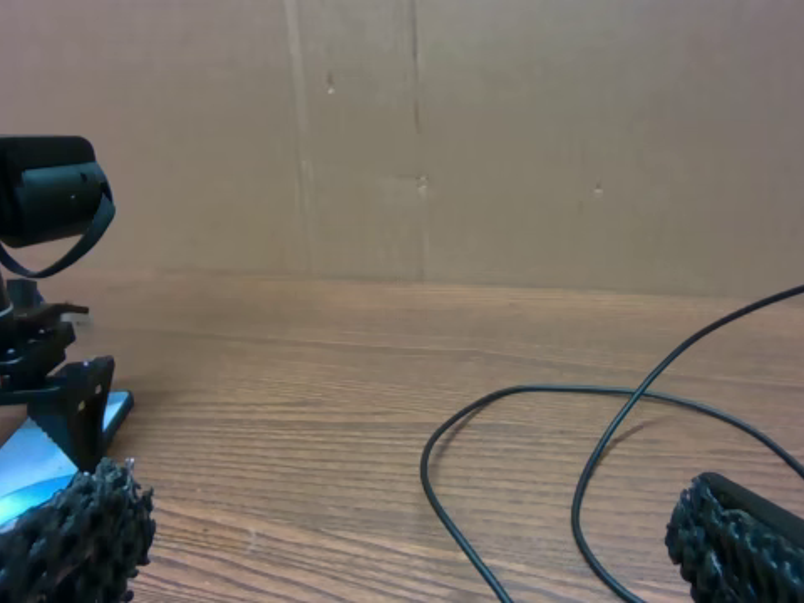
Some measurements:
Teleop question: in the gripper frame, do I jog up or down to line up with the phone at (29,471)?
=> Down.
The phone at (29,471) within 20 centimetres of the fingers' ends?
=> No.
